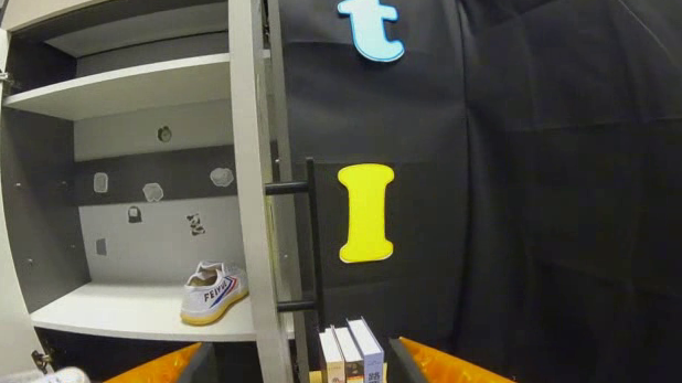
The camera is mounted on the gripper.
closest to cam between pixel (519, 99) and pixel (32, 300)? Of the two, pixel (519, 99) and pixel (32, 300), the one nearest the camera is pixel (32, 300).
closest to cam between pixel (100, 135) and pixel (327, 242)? Of the two, pixel (100, 135) and pixel (327, 242), the one nearest the camera is pixel (100, 135).
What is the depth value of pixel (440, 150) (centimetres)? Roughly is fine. Seen from the camera, pixel (440, 150) lies at a depth of 108 cm.
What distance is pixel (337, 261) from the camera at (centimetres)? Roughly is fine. The photo places pixel (337, 261) at a depth of 102 cm.
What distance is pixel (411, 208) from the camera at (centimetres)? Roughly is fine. Pixel (411, 208) is at a depth of 106 cm.
